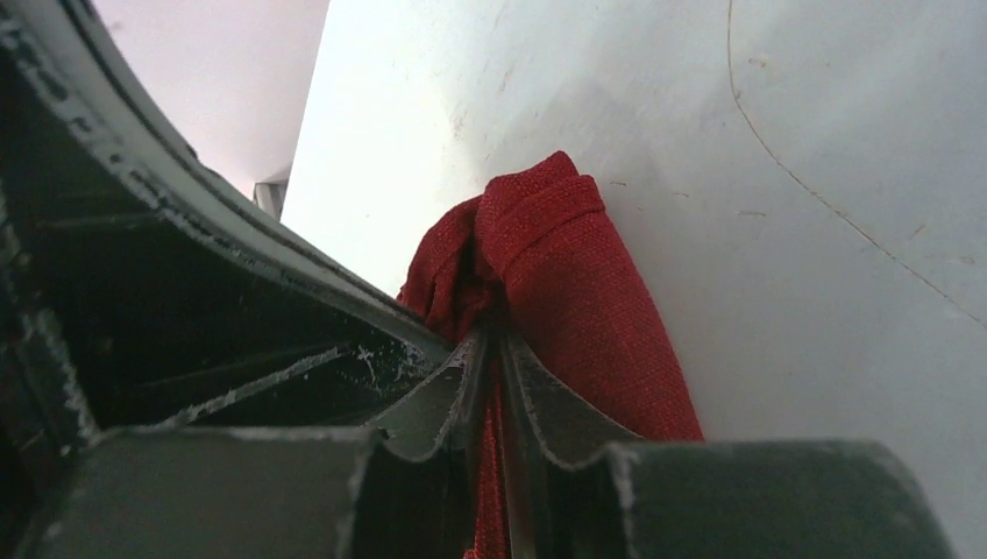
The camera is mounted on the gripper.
Guess how far the napkin at (575, 292) is from the lens.
A: 22.0 centimetres B: 5.7 centimetres C: 11.2 centimetres D: 2.9 centimetres
C
In image terms, is the napkin at (575, 292) left of the end effector?
A: Yes B: No
B
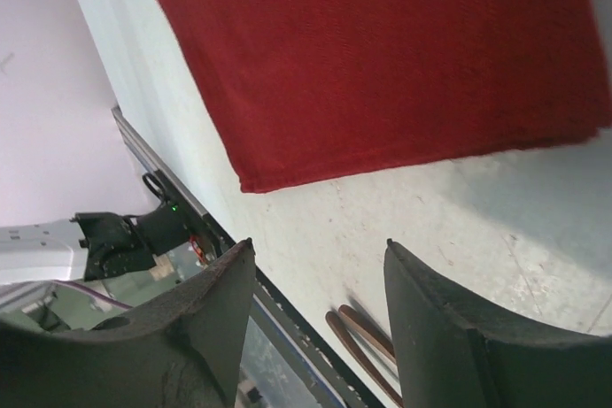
Guess how far the napkin at (387, 80) is from the lens.
A: 7.2 centimetres B: 14.6 centimetres
B
In image terms, is the napkin at (387, 80) left of the end effector?
A: Yes B: No
B
